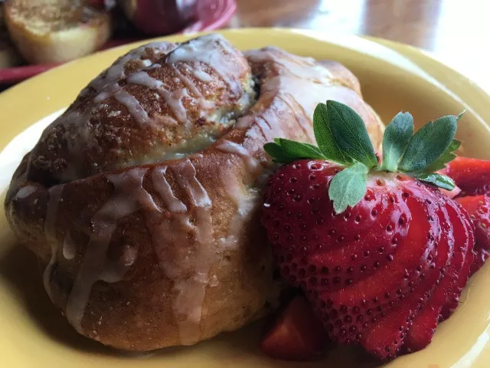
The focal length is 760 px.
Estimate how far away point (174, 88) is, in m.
0.18
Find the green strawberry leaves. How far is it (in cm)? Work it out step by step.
Position in the image: (360, 151)
Opposite edges: (264, 148), (455, 149)
Span in pixels = sqrt((455 - 264)**2 + (149 - 148)**2) = 191 px
Real span ~ 4.3 cm
Distance = focal length * real span / span in pixels = 760 * 4.3 / 191 = 17.1 cm
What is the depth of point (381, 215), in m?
0.16
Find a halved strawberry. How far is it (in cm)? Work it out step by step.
Position in the image: (370, 228)
Opposite edges: (331, 101), (406, 347)
Span in pixels = sqrt((406 - 331)**2 + (347 - 101)**2) = 257 px
Real span ~ 5.6 cm
Distance = focal length * real span / span in pixels = 760 * 5.6 / 257 = 16.6 cm
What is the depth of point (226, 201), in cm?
17.2
